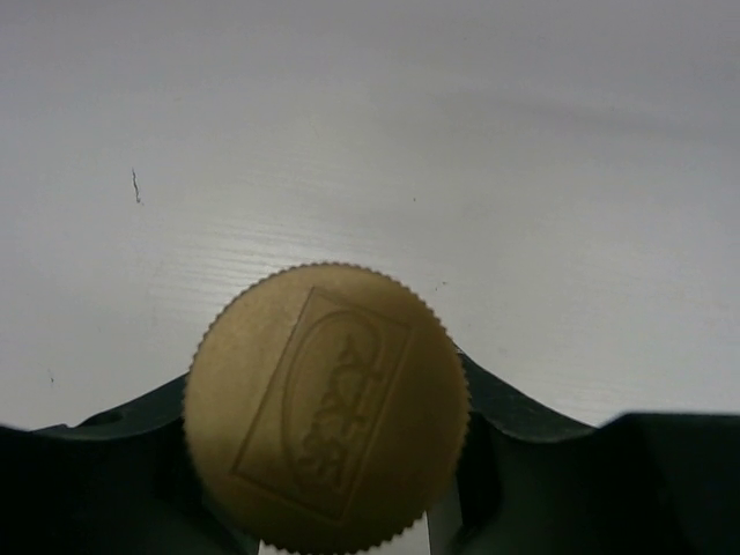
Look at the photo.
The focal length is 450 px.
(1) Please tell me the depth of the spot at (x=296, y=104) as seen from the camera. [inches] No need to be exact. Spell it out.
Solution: Nine inches.
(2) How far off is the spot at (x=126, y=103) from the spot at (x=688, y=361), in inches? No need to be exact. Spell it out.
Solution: Eleven inches.
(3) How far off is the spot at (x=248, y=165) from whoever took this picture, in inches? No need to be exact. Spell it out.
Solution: Nine inches.
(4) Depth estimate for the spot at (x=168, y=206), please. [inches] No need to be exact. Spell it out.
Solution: Eight inches.
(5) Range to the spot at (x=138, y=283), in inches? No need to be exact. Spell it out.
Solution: Eight inches.
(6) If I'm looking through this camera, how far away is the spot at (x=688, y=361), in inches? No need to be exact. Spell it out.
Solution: Eight inches.
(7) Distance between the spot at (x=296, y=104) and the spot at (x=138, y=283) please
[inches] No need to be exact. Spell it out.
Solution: Five inches.
